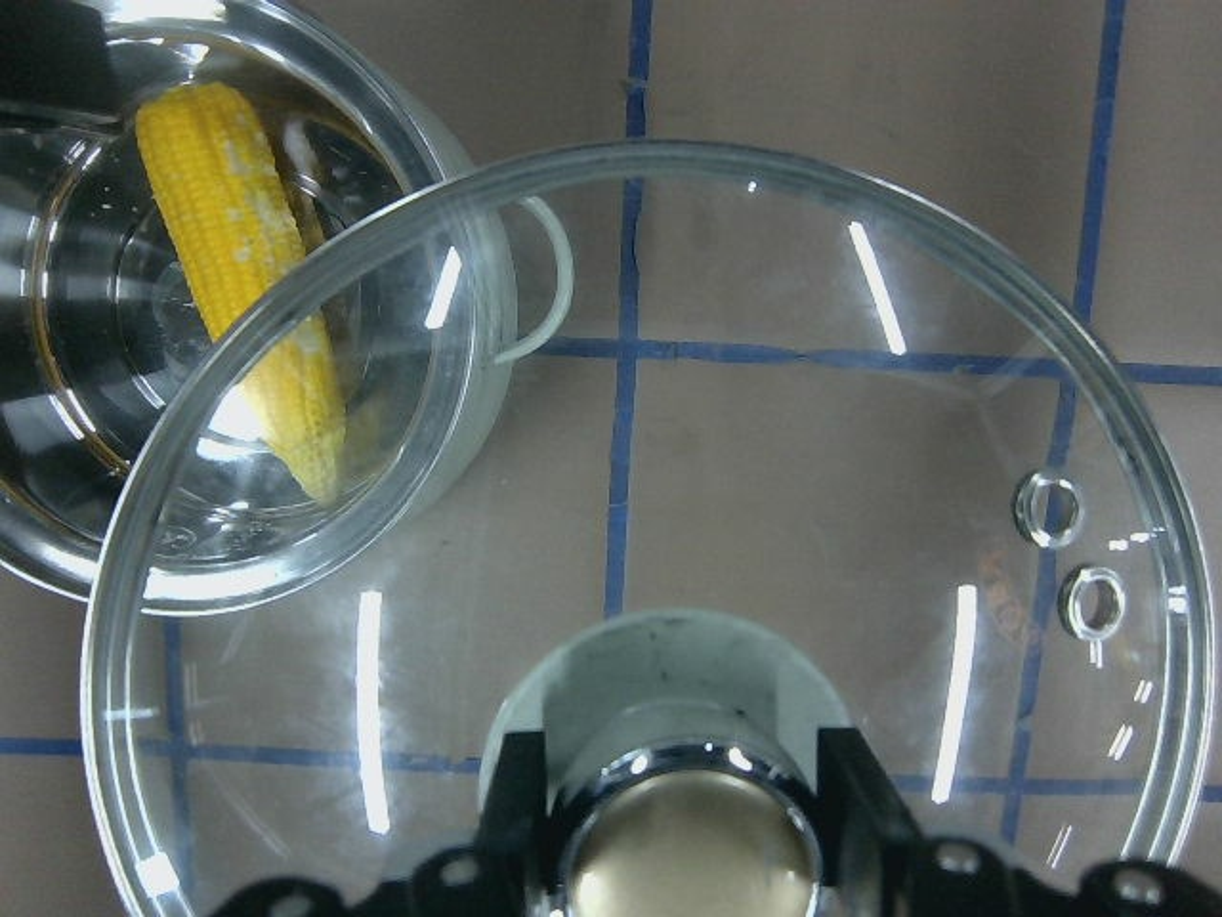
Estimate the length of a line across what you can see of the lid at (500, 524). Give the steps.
True size ≈ 23.2 cm
Edge pixels: (110, 537), (1184, 502)
Size in pixels = √((1184 − 110)² + (537 − 502)²) = 1075 px
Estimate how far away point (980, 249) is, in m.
0.185
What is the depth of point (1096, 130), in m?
0.446
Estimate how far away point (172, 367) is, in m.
0.427
